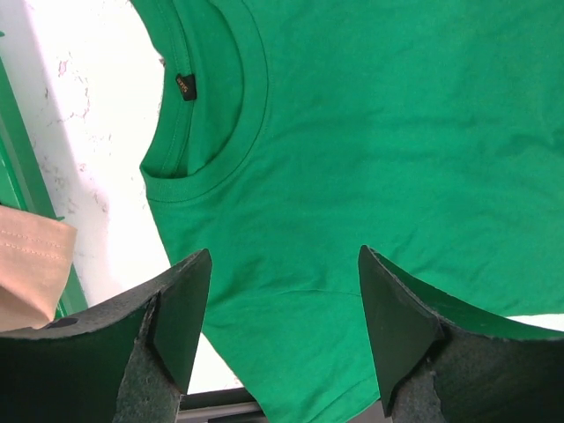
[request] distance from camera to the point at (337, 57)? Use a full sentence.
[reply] Measured from the camera, the point at (337, 57) is 0.271 metres away.
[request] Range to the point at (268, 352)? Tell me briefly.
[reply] The point at (268, 352) sits 0.316 metres from the camera.
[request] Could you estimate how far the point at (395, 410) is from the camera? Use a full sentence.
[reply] The camera's distance to the point at (395, 410) comes out to 0.101 metres.
